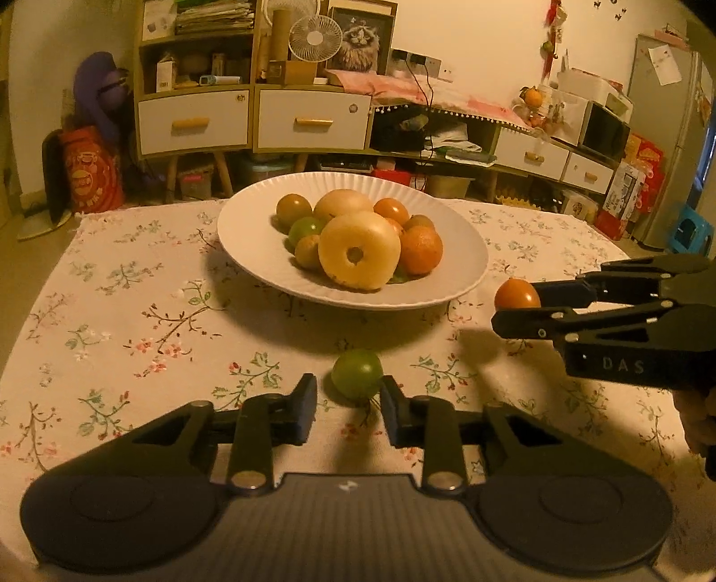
Operator: Figure out whether the surface at (568,371) or the surface at (494,364) is nearer the camera.
Robot: surface at (568,371)
Operator: From the camera, how far is the surface at (484,430) in inches? Number only.
Robot: 3.4
Operator: Depth of the surface at (458,167) minus depth of the surface at (312,232) in inches? Number only.
Robot: 38.4
Operator: Is the surface at (590,157) in front of the surface at (133,157), as seen from the camera? Write 1 for yes and 0 for no.
Robot: 0
